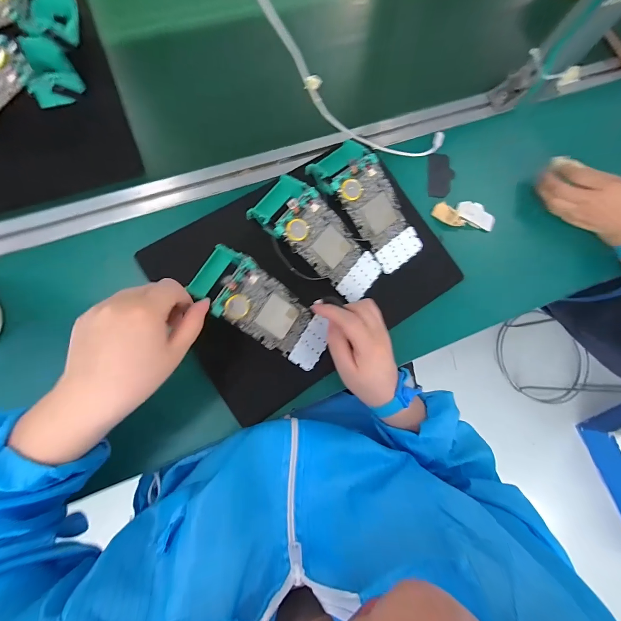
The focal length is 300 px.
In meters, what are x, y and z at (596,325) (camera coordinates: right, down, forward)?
(0.658, 0.034, 0.695)

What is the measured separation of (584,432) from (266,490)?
1.306 metres

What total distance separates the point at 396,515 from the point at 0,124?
624 millimetres

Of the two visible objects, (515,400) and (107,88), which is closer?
(107,88)

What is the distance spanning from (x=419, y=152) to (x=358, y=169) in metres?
0.145

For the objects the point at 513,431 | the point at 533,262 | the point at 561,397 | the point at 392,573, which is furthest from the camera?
the point at 513,431

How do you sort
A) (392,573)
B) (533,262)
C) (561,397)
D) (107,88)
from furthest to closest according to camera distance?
1. (561,397)
2. (533,262)
3. (107,88)
4. (392,573)

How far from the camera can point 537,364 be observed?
1199mm

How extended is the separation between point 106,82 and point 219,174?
0.190 m

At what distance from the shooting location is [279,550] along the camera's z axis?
24.2cm

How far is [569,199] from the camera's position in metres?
0.420

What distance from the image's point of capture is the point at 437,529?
237 mm

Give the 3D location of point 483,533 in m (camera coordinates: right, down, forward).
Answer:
(0.133, 0.171, 0.231)

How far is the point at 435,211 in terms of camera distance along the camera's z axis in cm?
43.1

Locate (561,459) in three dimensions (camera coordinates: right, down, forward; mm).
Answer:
(994, 588, 1193)

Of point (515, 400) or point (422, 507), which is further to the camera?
point (515, 400)

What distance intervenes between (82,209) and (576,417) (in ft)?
4.909

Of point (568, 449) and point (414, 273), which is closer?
point (414, 273)

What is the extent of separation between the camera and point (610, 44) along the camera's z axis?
1.697 ft

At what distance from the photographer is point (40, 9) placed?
0.391 m

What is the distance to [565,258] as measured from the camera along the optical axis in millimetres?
461

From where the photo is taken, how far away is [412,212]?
423 mm

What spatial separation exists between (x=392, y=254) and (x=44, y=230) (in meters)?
0.429
